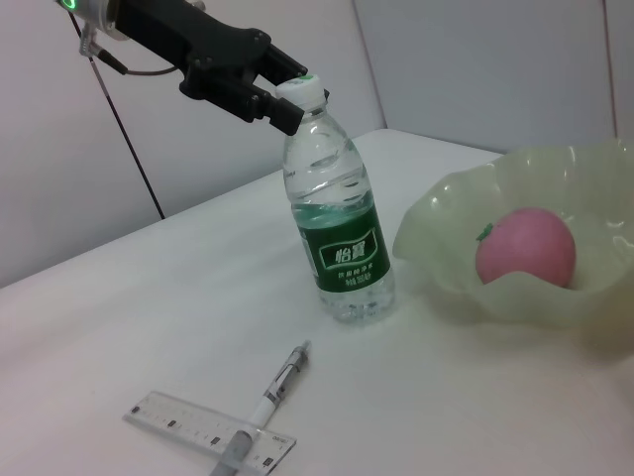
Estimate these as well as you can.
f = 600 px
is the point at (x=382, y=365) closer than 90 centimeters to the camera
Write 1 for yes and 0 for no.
1

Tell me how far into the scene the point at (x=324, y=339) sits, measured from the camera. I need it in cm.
45 centimeters

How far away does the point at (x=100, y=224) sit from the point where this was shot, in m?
0.80 meters

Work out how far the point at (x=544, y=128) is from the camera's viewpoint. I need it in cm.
60 centimeters

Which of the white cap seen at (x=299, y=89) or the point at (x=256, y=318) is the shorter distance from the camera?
the white cap seen at (x=299, y=89)

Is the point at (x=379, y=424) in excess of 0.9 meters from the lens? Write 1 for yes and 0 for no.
0

